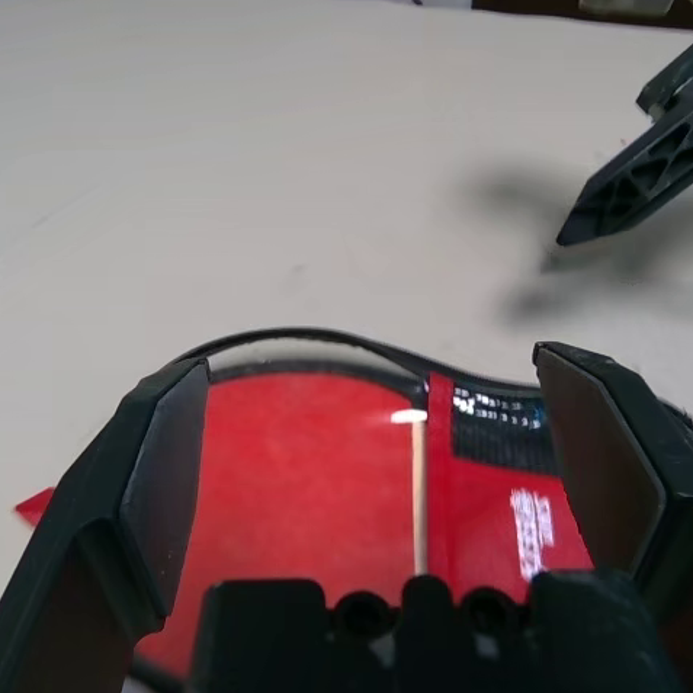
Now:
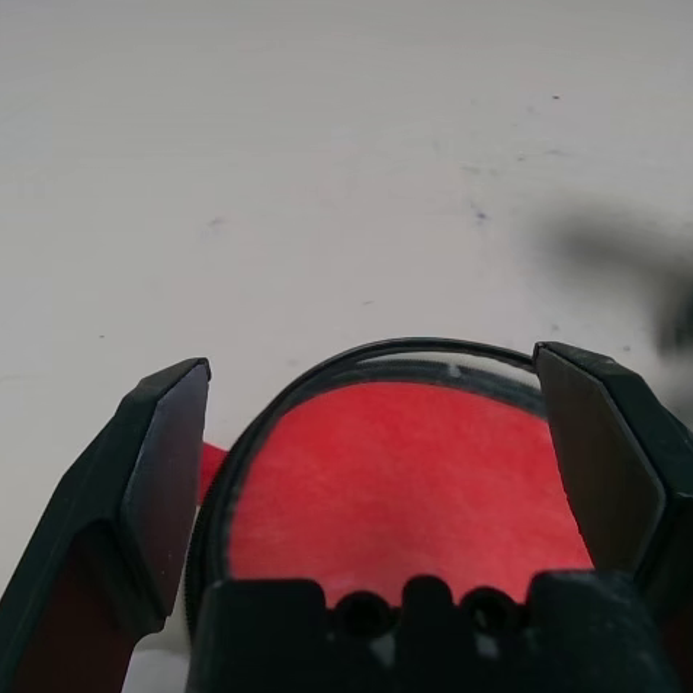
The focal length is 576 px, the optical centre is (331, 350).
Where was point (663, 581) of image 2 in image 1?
on the gripper
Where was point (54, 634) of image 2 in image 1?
on the gripper
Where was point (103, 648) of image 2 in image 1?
on the gripper
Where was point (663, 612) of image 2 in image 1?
on the gripper
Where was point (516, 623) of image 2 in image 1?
on the gripper
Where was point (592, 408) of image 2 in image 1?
on the gripper
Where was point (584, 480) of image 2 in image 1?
on the gripper
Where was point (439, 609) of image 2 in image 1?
on the gripper
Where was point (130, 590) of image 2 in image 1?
on the gripper
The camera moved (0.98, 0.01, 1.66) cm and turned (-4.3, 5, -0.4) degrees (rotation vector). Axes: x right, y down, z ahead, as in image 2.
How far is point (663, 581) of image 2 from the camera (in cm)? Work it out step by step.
In image 1: it moves with the camera, so can't triangulate
Depth ≈ 7.8 cm
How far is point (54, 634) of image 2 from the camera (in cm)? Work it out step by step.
In image 1: it moves with the camera, so can't triangulate
Depth ≈ 6.6 cm
